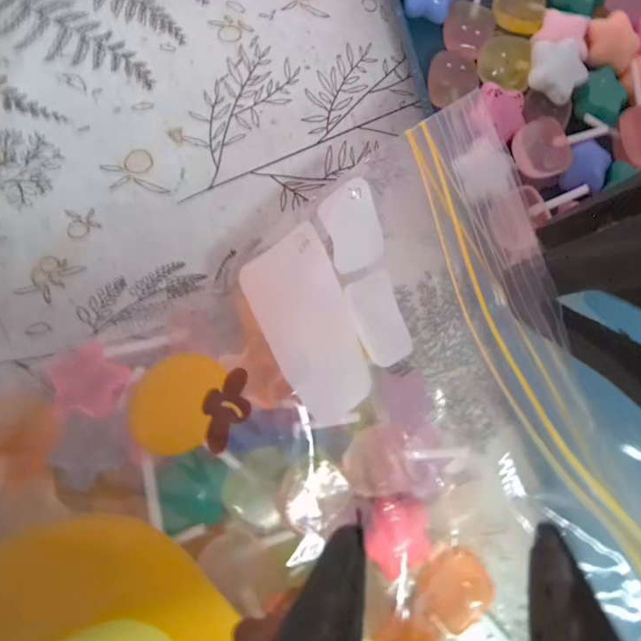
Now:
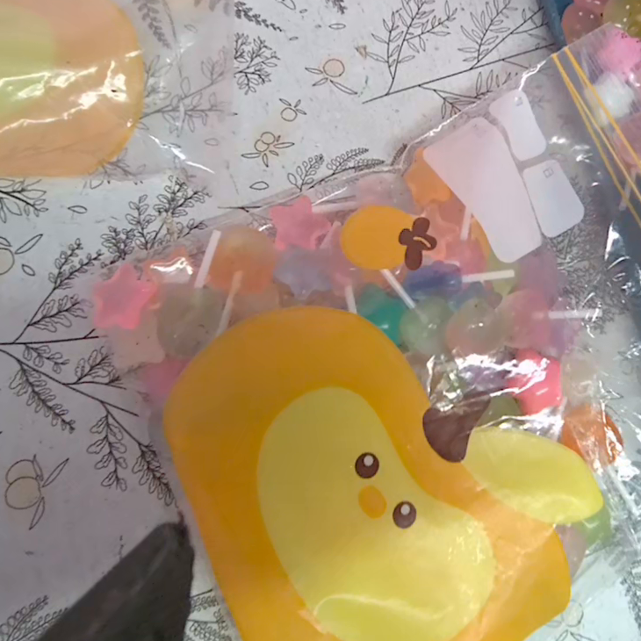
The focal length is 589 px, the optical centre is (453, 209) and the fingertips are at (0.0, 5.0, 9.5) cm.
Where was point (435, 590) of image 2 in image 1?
out of view
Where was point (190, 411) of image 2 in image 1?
out of view
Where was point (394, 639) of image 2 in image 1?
out of view
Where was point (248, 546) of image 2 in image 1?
out of view
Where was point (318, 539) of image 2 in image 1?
out of view
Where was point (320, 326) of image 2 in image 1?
[91, 544]
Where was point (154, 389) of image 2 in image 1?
out of view
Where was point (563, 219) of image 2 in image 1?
[392, 350]
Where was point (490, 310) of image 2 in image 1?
[335, 460]
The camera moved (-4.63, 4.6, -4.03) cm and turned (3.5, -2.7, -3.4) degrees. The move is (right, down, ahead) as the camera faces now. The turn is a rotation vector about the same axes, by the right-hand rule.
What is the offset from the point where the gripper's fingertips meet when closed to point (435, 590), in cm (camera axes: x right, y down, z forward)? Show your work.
Match in image 1: out of view, so can't triangulate
Depth by eye ~ 17.4 cm
Right of the camera ~ -0.5 cm
Down from the camera ~ 10.5 cm
From the fingertips = (right, down, depth) - fingertips = (-0.5, 10.5, 17.4) - (0.0, 5.0, 9.5) = (-0.5, 5.5, 7.9) cm
Between the fingers? no
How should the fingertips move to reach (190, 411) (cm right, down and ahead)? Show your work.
Match in image 1: out of view, so can't triangulate
Depth by eye ~ 17.6 cm
Right of the camera ~ -7.8 cm
Down from the camera ~ 5.6 cm
From the fingertips = (right, down, depth) - fingertips = (-7.8, 5.6, 17.6) - (0.0, 5.0, 9.5) = (-7.8, 0.6, 8.1) cm
Between the fingers? no
